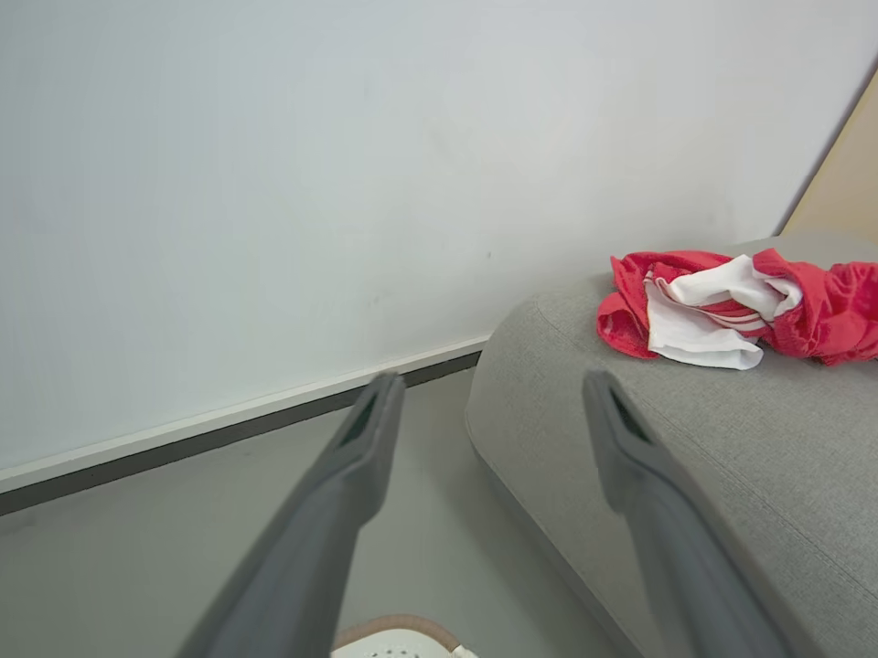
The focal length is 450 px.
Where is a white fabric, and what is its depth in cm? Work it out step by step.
Pixel: (694, 336)
Opposite edges: (721, 265), (729, 368)
Apparent size = sqrt((729 - 721)^2 + (368 - 265)^2) = 103 px
True size: about 11.2 cm
Depth = focal length * true size / apparent size = 450 * 11.2 / 103 = 48.9 cm
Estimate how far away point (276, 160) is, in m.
0.49
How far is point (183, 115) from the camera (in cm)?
41.5
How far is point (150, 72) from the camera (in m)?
0.38
